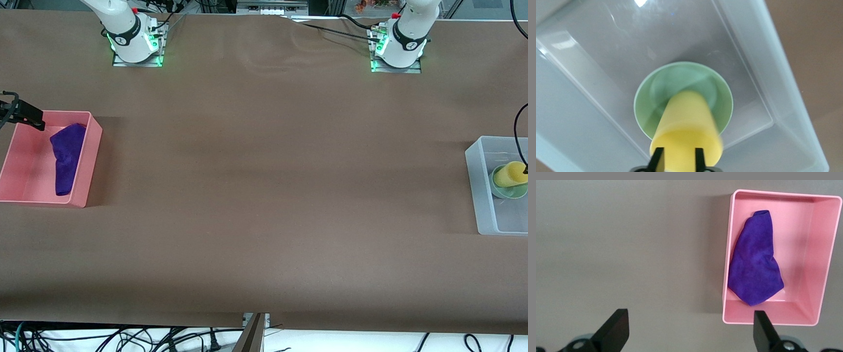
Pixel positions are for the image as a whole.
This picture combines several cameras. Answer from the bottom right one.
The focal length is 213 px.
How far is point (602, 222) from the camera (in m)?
0.551
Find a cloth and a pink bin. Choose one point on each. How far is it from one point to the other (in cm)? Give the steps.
Cloth: pixel (754, 267), depth: about 56.5 cm
Pink bin: pixel (824, 258), depth: about 50.6 cm
Offset across the image: about 15.7 cm
Depth offset = 56.5 - 50.6 = 5.9 cm
Straight-line distance = sqrt(offset across the image^2 + depth offset^2) = sqrt(15.7^2 + 5.9^2) = 16.8 cm
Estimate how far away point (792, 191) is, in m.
0.552
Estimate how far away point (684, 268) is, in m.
0.587
